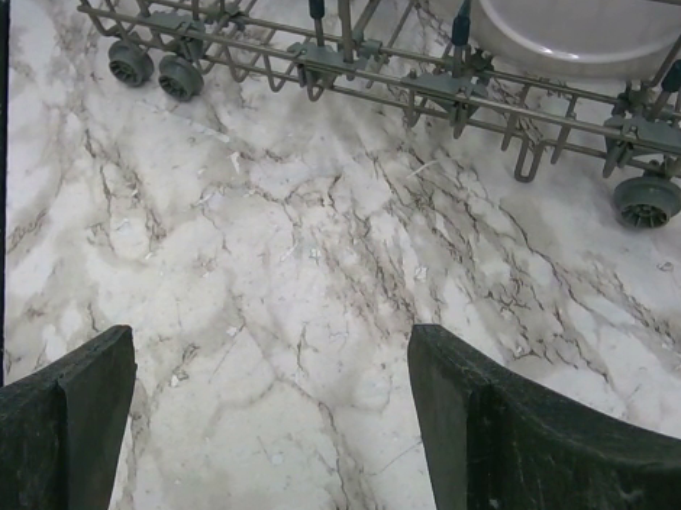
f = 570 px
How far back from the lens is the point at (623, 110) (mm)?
357
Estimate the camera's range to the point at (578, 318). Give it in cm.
34.3
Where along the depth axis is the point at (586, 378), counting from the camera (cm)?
32.7
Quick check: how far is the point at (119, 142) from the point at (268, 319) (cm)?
19.0
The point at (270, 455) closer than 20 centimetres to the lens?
no
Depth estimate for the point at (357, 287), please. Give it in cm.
36.0
